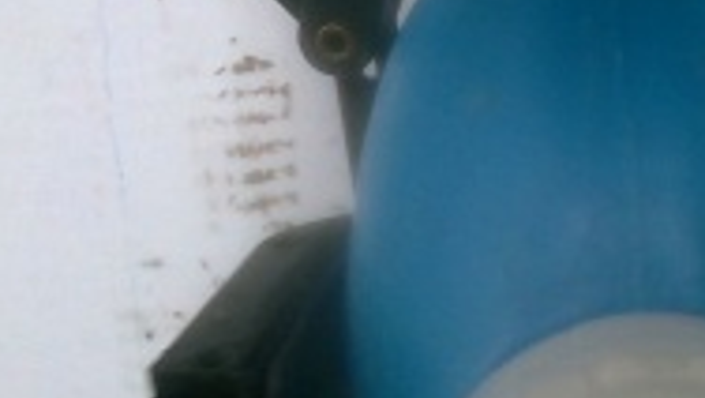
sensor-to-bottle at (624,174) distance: 2.1 inches
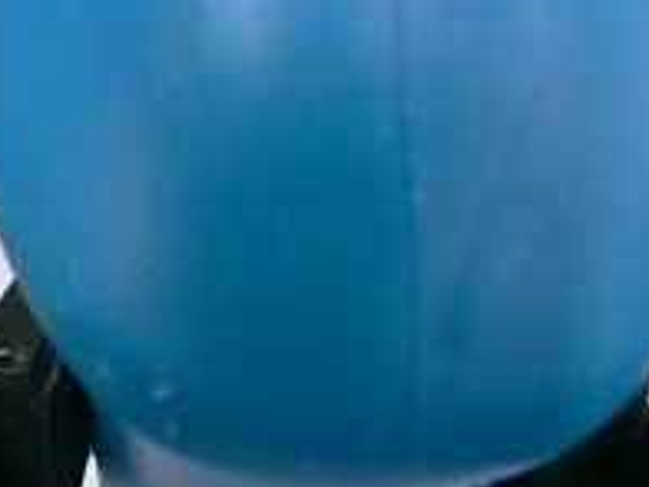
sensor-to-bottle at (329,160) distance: 1.8 inches
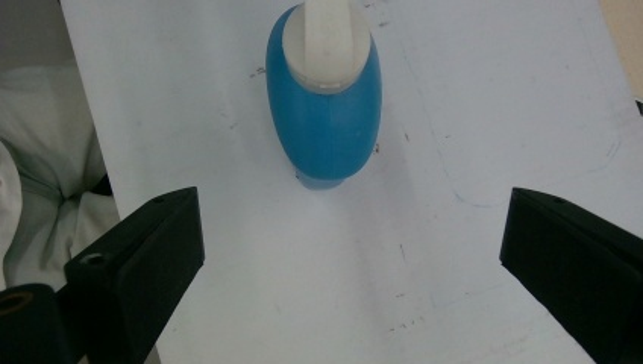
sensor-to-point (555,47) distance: 12.6 inches
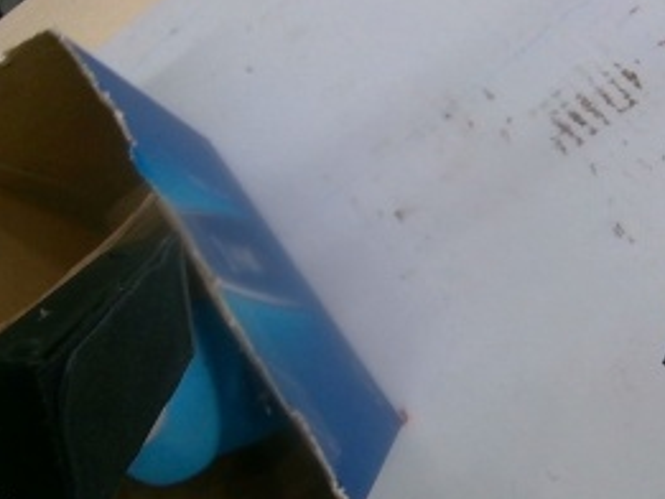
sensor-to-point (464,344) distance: 14.2 inches
